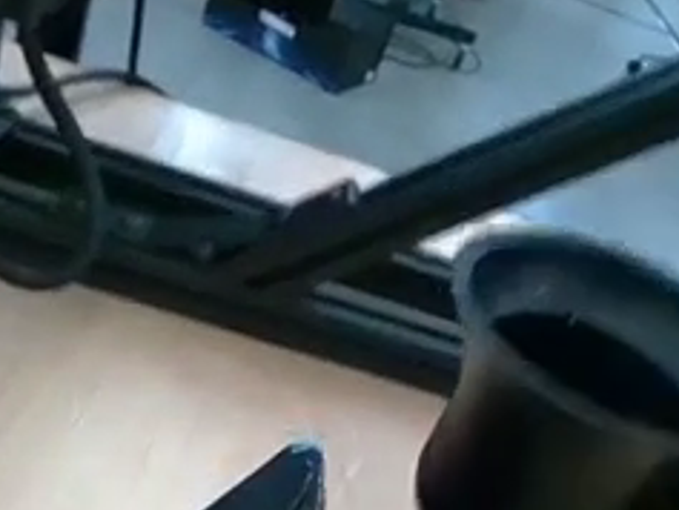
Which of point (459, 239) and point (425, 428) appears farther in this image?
point (459, 239)

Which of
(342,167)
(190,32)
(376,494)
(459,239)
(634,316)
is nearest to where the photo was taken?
(634,316)

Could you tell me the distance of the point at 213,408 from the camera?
31.2 cm

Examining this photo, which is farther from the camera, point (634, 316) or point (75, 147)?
point (75, 147)

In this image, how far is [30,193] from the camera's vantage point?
0.352 metres

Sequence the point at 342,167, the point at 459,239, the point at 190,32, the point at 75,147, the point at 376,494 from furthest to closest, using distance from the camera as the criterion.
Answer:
the point at 190,32
the point at 342,167
the point at 459,239
the point at 75,147
the point at 376,494

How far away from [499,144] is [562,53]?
399.9cm

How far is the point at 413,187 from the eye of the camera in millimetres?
324

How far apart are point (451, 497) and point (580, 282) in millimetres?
25

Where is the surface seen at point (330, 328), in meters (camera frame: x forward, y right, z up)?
(0.350, -0.003, -0.028)

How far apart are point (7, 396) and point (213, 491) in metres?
0.070

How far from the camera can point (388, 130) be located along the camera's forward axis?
2.753 meters

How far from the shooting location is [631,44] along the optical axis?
4.564 meters

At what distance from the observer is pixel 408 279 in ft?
1.255

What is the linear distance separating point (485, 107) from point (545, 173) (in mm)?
2949

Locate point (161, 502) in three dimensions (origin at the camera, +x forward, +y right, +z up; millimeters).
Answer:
(270, -52, -73)

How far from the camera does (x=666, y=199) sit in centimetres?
308.3

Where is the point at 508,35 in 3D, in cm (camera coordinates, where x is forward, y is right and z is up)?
(403.8, 73.4, 94.0)

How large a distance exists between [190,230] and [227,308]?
32 mm

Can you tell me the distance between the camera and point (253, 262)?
33.5 centimetres

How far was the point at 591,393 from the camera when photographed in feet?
0.298

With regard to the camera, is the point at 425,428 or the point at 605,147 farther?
the point at 425,428

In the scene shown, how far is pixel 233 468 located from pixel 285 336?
0.230ft
